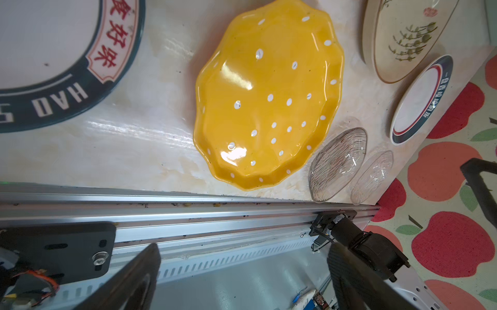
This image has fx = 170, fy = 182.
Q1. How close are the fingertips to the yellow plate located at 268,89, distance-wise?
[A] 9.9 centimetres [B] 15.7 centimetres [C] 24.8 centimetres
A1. B

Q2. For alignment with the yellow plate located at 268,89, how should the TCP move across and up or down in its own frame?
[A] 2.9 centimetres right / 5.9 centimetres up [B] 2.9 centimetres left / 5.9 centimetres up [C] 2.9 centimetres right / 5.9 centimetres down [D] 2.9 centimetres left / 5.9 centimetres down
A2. A

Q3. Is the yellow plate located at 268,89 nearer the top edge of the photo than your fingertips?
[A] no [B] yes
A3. B

